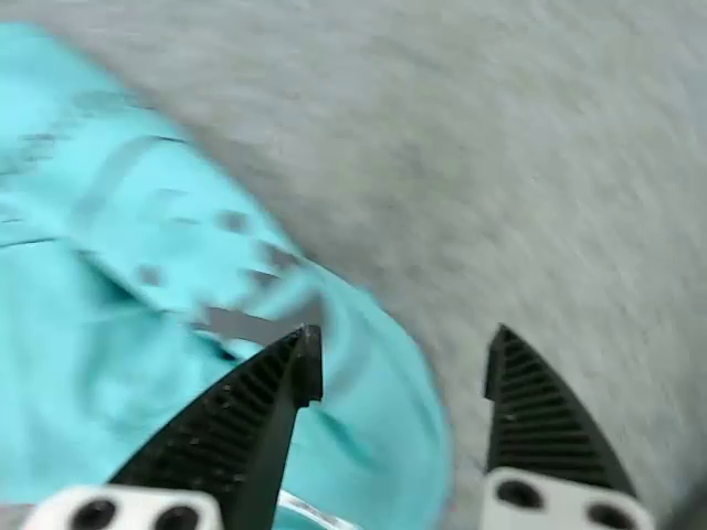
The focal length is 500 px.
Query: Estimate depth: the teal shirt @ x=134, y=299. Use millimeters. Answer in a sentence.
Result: The teal shirt @ x=134, y=299 is at a depth of 247 millimeters.
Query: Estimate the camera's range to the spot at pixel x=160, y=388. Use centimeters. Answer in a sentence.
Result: The spot at pixel x=160, y=388 has a depth from the camera of 23.9 centimeters.
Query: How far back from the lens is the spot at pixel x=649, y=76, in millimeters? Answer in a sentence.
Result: The estimated depth of the spot at pixel x=649, y=76 from the camera is 335 millimeters.
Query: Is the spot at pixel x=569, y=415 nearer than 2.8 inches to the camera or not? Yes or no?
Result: No.
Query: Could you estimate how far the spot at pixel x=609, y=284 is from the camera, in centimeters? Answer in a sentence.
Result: In this image, the depth of the spot at pixel x=609, y=284 is roughly 30.5 centimeters.
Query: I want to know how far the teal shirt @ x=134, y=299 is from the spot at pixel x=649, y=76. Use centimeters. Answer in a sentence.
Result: The actual distance between the teal shirt @ x=134, y=299 and the spot at pixel x=649, y=76 is close to 34.8 centimeters.
